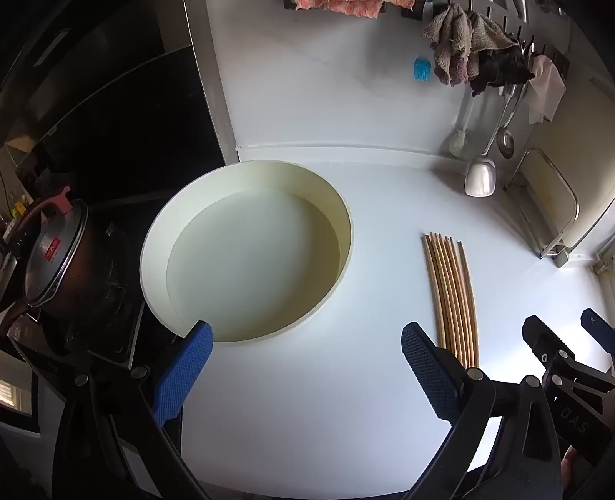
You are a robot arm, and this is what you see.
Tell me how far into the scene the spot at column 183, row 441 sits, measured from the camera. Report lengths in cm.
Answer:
Seen from the camera, the spot at column 183, row 441 lies at a depth of 20.6 cm.
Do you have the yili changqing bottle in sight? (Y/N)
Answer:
N
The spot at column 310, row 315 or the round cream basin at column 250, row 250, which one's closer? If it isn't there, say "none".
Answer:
Between the round cream basin at column 250, row 250 and the spot at column 310, row 315, the one that comes first in depth is the spot at column 310, row 315.
